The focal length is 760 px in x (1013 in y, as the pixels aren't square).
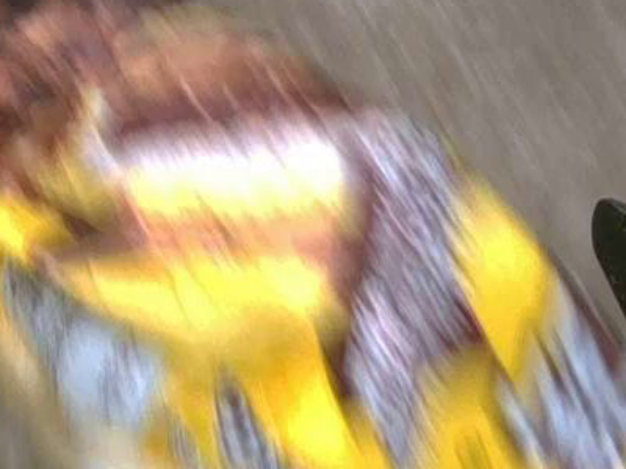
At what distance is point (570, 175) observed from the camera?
0.16 m

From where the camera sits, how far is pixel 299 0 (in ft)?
0.53

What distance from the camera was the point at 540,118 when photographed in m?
0.16

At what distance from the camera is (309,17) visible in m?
0.16
